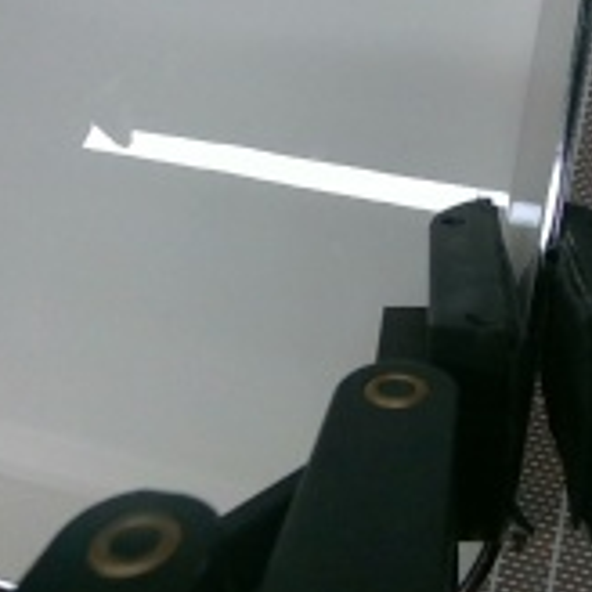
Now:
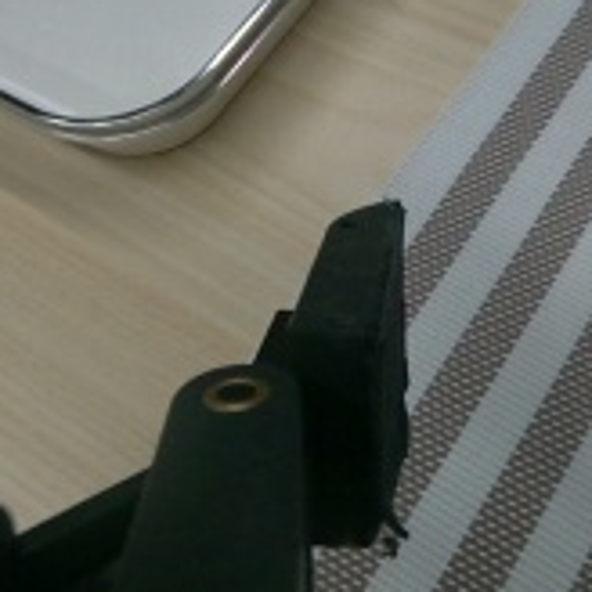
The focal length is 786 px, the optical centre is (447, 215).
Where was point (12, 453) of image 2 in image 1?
out of view
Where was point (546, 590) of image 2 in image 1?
out of view
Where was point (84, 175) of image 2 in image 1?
out of view
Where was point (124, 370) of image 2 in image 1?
out of view
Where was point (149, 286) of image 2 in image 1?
out of view
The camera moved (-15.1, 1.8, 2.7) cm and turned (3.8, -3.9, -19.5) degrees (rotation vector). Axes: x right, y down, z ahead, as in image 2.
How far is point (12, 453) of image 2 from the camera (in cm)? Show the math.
In image 1: out of view, so can't triangulate
Depth by eye: about 17.0 cm
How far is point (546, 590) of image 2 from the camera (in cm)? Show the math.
In image 1: out of view, so can't triangulate
Depth by eye: about 15.2 cm
